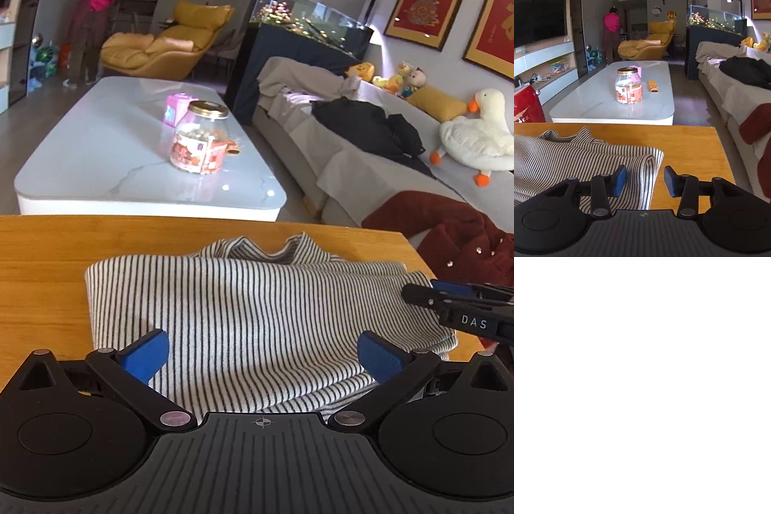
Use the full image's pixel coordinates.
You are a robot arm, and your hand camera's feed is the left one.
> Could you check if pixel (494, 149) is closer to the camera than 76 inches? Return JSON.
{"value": true}
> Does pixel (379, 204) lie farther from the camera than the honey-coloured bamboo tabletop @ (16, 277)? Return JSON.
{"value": true}
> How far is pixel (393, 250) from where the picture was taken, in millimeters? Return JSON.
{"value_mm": 379}
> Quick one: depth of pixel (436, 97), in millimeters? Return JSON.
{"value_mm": 1383}
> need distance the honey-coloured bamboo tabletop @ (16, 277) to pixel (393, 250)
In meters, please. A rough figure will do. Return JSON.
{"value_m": 0.43}
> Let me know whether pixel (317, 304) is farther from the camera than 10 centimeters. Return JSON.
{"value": true}
